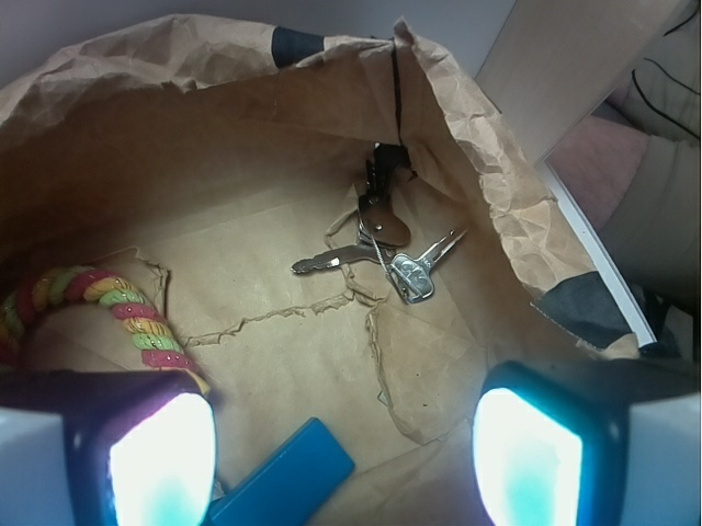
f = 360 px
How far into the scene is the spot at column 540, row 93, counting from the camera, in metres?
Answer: 0.200 m
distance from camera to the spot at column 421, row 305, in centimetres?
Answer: 20.5 cm
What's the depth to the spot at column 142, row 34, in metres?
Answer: 0.125 m
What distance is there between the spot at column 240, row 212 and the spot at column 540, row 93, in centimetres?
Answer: 18.7 cm
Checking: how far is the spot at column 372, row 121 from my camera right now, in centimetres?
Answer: 15.5 cm
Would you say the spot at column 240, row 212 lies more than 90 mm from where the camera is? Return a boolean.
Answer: True
